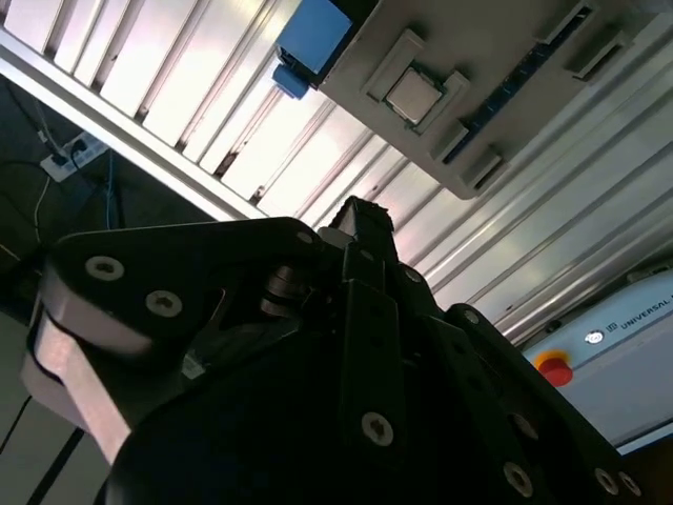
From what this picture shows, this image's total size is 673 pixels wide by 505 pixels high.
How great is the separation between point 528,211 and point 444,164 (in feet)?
0.358

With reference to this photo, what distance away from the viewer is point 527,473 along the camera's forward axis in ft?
0.223

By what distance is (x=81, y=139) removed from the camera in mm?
1206

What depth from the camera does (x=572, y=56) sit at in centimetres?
30.5

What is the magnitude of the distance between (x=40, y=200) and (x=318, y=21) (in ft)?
4.884

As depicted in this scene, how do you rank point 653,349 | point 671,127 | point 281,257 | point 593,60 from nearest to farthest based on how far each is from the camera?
point 281,257, point 593,60, point 671,127, point 653,349

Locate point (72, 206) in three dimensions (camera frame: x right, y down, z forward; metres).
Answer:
(-0.840, -0.140, 1.323)

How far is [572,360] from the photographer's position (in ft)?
1.375

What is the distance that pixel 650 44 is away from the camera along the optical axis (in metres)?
0.307

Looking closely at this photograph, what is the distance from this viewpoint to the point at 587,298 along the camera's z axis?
1.394 ft

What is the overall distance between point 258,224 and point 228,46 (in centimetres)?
27.2

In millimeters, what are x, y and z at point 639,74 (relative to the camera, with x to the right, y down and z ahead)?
(236, -136, 318)

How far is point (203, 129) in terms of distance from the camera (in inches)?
14.17

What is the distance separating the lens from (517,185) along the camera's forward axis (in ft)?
1.215

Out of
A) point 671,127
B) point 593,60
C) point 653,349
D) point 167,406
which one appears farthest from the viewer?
point 653,349

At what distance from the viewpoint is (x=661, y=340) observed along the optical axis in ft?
1.335

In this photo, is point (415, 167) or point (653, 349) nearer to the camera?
point (415, 167)

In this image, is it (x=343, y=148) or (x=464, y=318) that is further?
(x=343, y=148)

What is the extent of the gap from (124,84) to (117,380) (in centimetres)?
34.6

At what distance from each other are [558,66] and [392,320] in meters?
0.308

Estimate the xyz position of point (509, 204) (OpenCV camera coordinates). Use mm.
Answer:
(160, -42, 381)

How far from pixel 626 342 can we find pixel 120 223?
1365 mm

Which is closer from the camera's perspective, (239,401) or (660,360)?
(239,401)
